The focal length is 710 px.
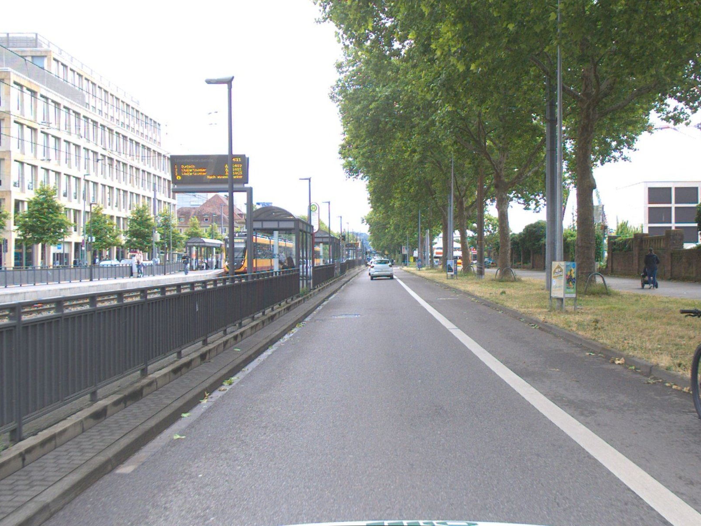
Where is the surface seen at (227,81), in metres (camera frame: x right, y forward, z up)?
(-2.38, 13.80, 3.34)

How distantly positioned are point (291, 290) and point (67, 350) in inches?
608

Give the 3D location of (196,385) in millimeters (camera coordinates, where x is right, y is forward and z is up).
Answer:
(-1767, 8234, -1345)

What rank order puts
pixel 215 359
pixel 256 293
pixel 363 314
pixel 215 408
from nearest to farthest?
1. pixel 215 408
2. pixel 215 359
3. pixel 256 293
4. pixel 363 314

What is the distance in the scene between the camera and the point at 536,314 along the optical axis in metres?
16.2

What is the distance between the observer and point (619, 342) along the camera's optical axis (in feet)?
36.4

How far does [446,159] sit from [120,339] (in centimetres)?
4303

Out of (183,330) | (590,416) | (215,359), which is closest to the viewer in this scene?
(590,416)

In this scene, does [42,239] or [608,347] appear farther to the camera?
[42,239]

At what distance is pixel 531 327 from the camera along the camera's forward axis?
14.8m

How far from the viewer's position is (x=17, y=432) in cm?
505

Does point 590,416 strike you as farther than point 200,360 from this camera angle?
No

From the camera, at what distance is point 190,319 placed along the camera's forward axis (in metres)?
9.83

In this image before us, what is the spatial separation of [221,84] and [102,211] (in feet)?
222

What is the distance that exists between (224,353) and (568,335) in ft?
20.9

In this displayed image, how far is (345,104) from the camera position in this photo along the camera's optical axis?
36819 millimetres

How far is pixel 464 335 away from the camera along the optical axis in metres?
13.7

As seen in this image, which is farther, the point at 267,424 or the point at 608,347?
the point at 608,347

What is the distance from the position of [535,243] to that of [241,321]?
58642mm

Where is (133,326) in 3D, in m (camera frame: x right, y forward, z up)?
(-2.28, 7.58, -0.64)

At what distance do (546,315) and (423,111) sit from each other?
750 inches

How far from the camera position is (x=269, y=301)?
17.1 m

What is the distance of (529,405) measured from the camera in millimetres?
7288
